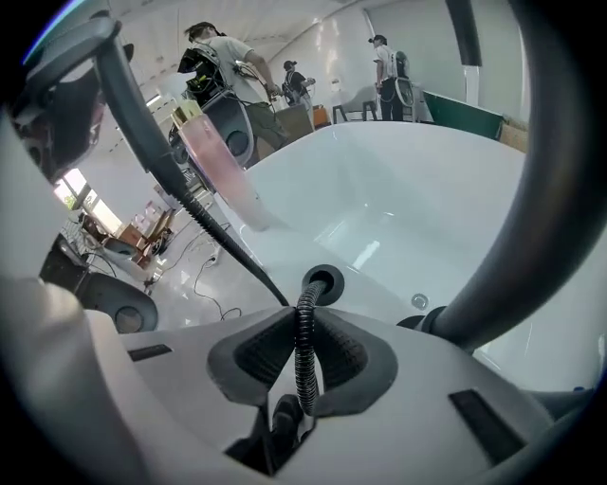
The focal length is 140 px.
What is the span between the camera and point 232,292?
89.4 cm

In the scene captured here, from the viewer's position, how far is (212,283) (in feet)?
3.293

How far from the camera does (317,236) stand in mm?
735

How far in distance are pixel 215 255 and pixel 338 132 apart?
4.347 ft

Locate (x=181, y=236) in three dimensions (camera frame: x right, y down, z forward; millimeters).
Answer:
(-1949, 22, 1904)

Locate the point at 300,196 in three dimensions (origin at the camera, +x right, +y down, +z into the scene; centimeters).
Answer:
(-1.2, -17.8, 64.7)

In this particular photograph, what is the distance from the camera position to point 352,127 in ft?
1.874

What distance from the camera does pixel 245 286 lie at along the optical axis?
0.895 metres

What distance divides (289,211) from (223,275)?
806 mm

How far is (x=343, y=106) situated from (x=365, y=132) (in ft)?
3.707

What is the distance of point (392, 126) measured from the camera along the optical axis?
43.8 centimetres

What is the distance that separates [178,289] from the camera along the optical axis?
1118 mm

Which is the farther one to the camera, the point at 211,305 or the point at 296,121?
the point at 296,121

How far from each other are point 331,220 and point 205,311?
108.6 cm

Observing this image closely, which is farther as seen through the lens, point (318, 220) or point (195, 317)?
point (195, 317)

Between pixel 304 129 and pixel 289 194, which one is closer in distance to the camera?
pixel 289 194

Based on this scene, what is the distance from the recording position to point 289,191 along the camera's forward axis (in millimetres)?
621
